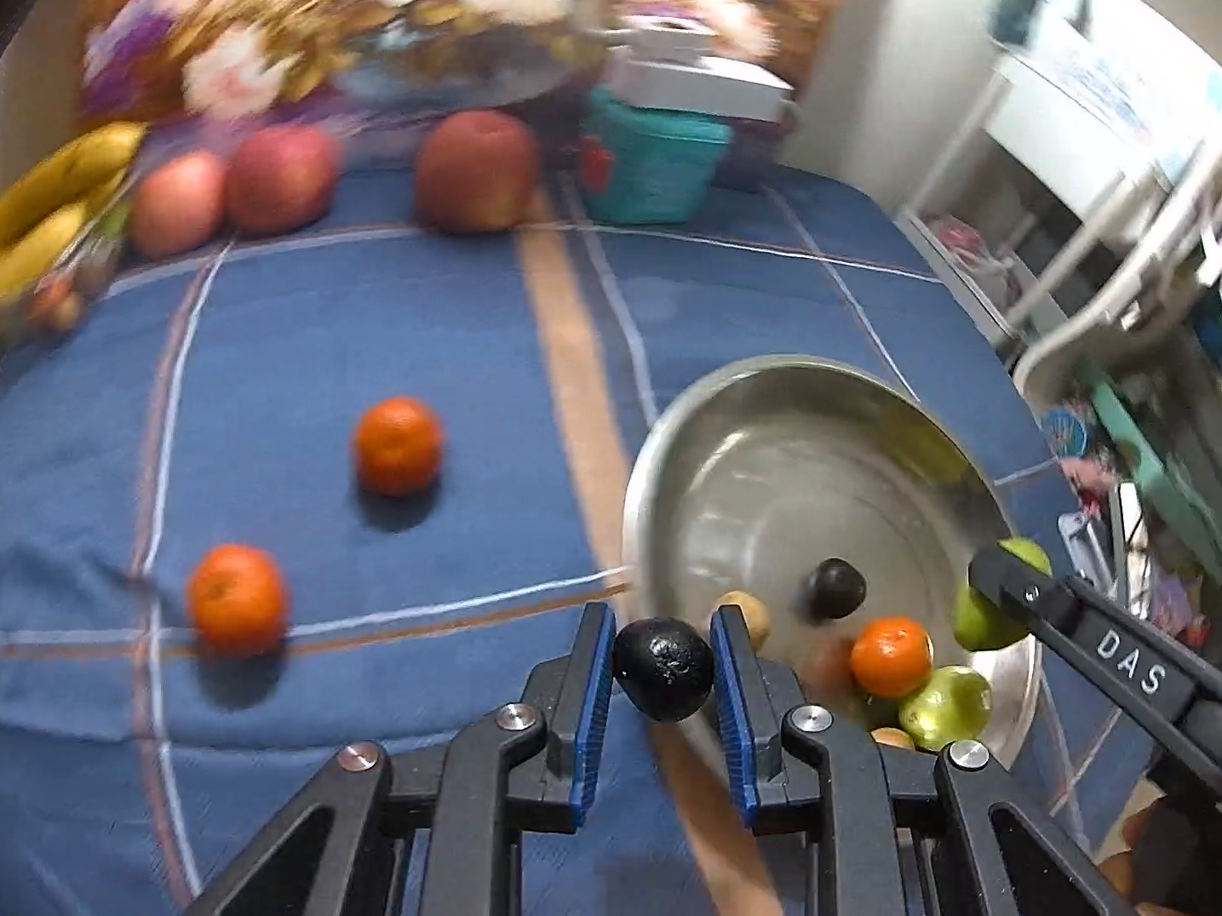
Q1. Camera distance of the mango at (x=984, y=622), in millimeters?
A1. 155 millimeters

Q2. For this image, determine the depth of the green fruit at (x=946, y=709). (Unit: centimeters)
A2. 18.2 centimeters

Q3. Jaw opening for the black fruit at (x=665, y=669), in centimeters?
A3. 2.1 centimeters

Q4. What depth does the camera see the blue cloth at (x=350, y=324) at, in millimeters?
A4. 218 millimeters

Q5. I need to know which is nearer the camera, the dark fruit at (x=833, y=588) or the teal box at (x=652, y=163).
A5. the dark fruit

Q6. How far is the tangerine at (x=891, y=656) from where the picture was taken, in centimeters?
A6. 19.1 centimeters

